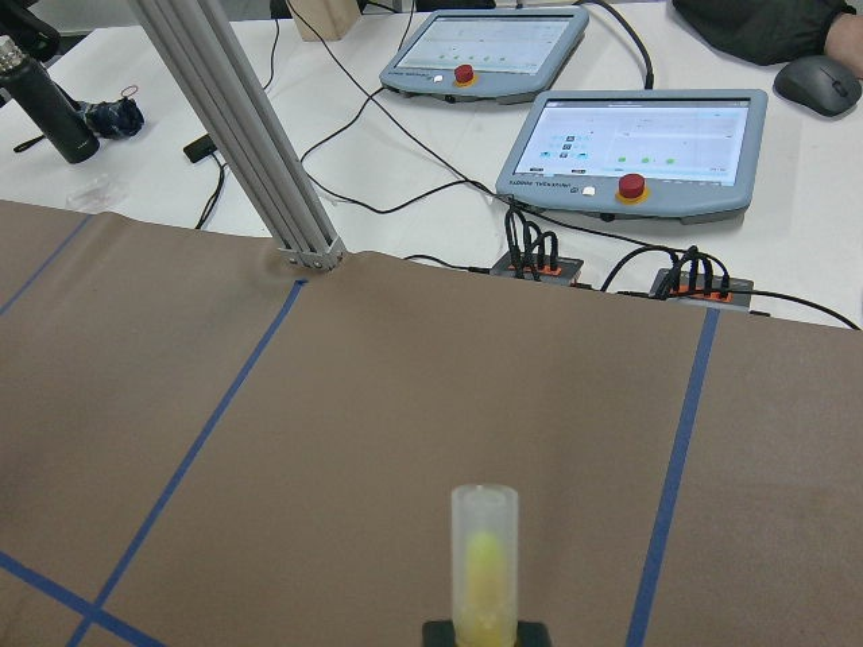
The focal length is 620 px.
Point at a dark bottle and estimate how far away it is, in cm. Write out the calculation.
Location: (24, 77)
Edges: (26, 112), (55, 86)
Span in the image = sqrt((55 - 26)^2 + (112 - 86)^2) = 39 px
Real span ≈ 6.9 cm
Distance from the camera = focal length * real span / span in the image = 620 * 6.9 / 39 = 109.7 cm
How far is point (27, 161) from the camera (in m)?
1.251
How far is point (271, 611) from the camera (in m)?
0.462
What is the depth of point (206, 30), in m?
0.467
